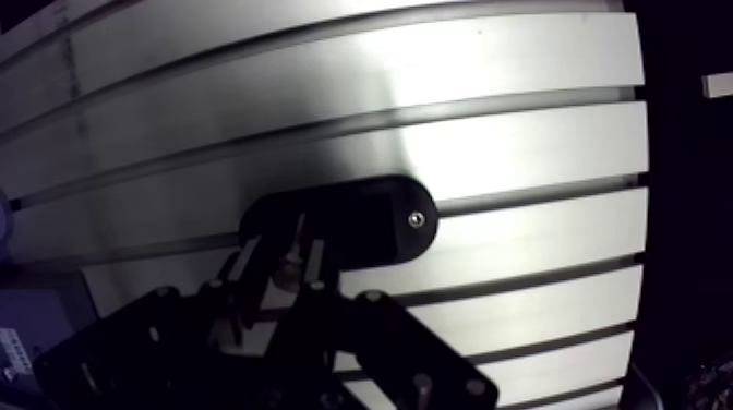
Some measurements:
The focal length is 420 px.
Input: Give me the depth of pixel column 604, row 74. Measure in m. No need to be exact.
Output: Roughly 0.18 meters.
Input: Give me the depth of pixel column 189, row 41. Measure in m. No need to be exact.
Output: Roughly 0.19 meters.
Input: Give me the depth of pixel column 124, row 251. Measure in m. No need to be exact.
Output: Roughly 0.24 meters.
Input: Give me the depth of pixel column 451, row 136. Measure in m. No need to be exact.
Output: Roughly 0.20 meters.
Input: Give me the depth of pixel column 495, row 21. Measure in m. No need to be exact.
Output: Roughly 0.18 meters.
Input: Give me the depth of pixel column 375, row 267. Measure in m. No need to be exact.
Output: Roughly 0.22 meters.
